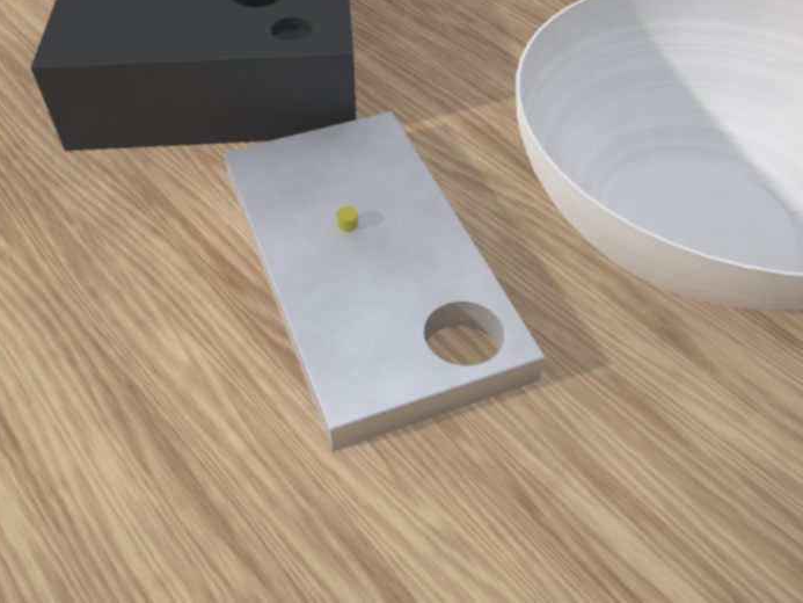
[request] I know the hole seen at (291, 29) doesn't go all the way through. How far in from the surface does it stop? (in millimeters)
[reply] 7
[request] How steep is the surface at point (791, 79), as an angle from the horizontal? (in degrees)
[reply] 53
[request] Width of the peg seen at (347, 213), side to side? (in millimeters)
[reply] 10
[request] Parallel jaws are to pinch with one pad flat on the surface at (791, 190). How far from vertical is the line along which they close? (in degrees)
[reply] 39
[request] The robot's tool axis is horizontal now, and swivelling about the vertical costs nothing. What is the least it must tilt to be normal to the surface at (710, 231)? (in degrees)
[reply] 90
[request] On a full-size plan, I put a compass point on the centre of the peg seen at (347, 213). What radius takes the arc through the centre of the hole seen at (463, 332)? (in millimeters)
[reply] 84
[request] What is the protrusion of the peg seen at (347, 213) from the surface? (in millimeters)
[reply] 7
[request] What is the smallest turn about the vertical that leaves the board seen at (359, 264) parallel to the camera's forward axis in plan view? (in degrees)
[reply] 23
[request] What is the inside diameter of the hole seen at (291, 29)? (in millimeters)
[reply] 23
